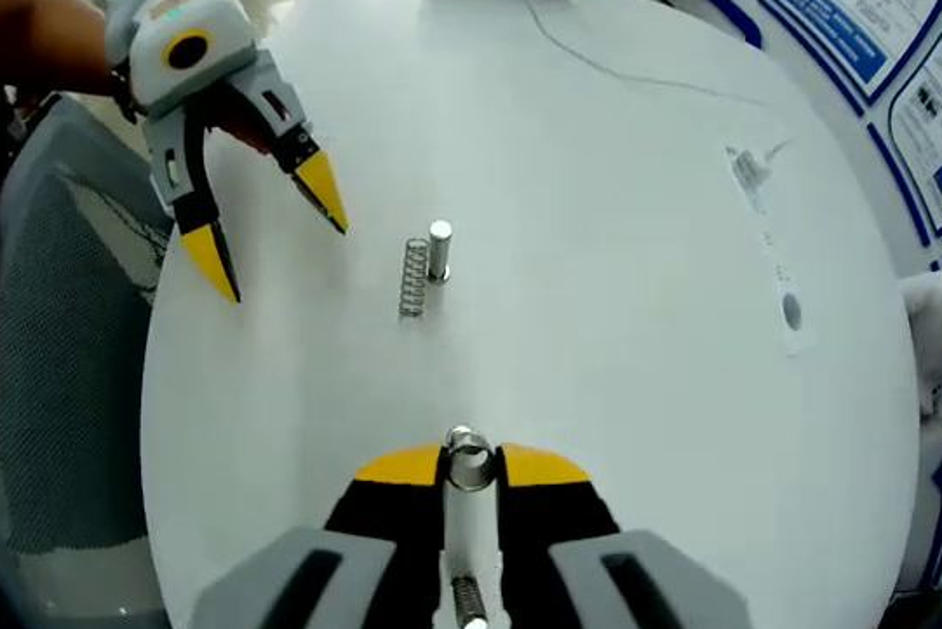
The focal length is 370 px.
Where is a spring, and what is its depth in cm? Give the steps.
Pixel: (415, 270)
Edge pixels: (411, 317), (417, 238)
Apparent span = √((417 - 411)² + (317 - 238)²) = 79 px
True span ≈ 5.6 cm
Depth = focal length · true span / apparent span = 370 · 5.6 / 79 = 26.2 cm
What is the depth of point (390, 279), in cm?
24.5
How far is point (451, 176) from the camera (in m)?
0.285
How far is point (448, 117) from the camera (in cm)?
31.4
